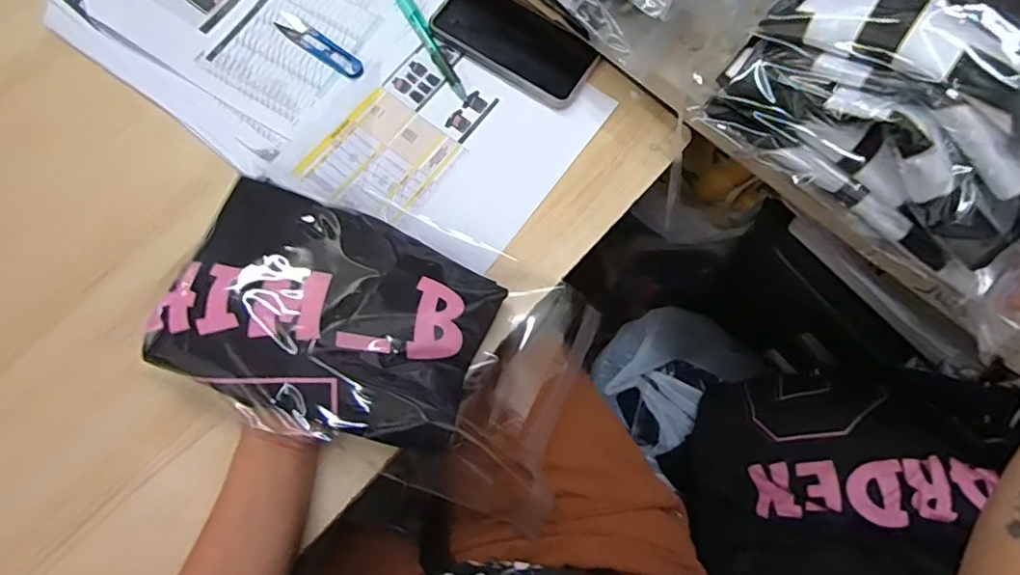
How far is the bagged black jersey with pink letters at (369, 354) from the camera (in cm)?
47.1
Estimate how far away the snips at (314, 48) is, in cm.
55.5
